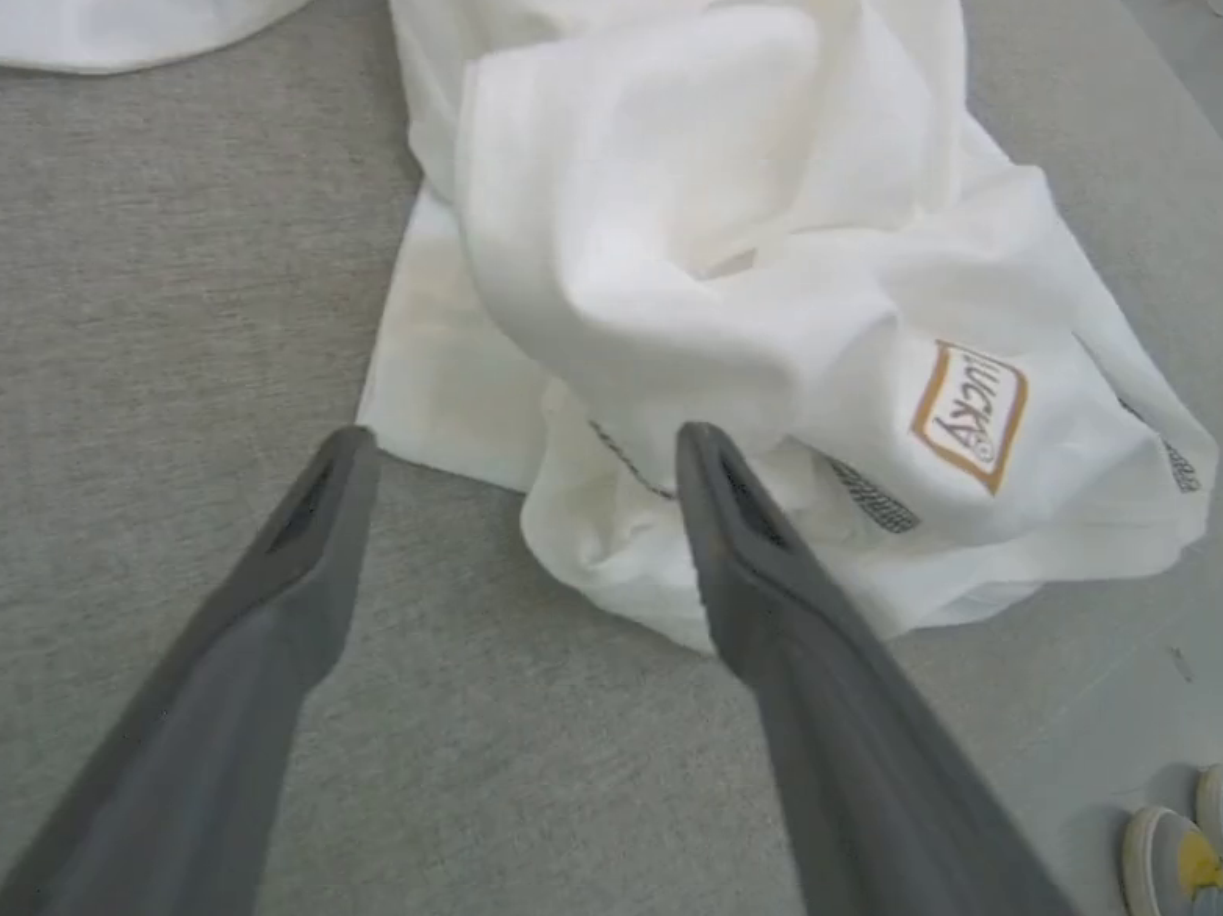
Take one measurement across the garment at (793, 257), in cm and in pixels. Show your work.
True span ≈ 16.9 cm
Edge pixels: (399, 257), (1087, 257)
Span in the image = 1087 − 399 = 688 px
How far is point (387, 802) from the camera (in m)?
0.14
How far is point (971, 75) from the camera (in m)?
0.33
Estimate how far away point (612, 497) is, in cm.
16.3
